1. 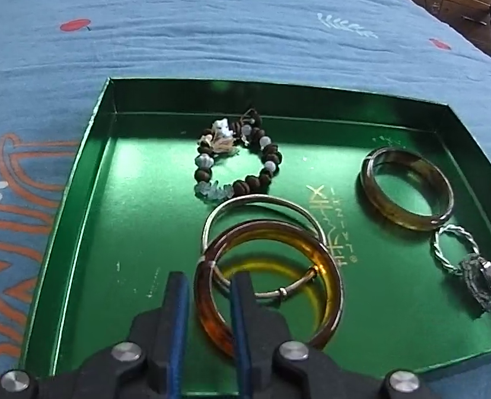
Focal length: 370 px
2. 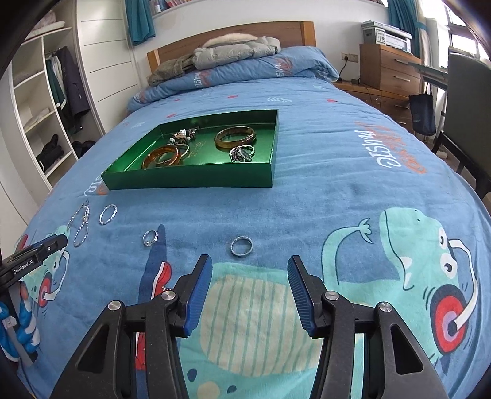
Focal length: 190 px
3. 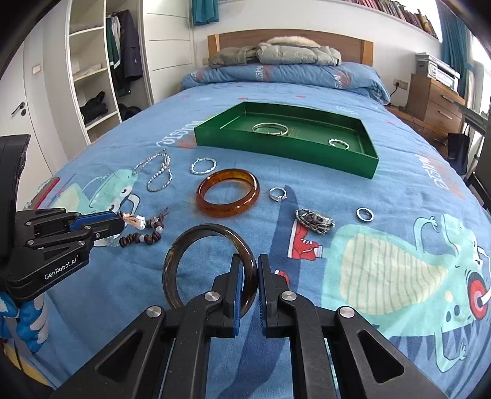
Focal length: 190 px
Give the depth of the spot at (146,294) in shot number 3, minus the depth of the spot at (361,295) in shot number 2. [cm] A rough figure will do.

2

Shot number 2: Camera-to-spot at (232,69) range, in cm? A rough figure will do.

100

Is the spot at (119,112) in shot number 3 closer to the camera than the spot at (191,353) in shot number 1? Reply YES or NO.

NO

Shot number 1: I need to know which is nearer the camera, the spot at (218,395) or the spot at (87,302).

spot at (218,395)

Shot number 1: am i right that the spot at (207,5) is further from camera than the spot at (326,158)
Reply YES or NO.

YES

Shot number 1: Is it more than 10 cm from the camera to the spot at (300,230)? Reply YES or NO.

YES

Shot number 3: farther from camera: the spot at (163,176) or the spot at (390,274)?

spot at (163,176)

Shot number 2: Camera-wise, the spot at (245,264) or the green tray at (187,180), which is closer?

spot at (245,264)

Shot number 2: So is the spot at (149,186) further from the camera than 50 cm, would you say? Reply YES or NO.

NO

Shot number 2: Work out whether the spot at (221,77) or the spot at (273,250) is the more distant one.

spot at (221,77)

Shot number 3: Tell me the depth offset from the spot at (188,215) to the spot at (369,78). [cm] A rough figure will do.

67

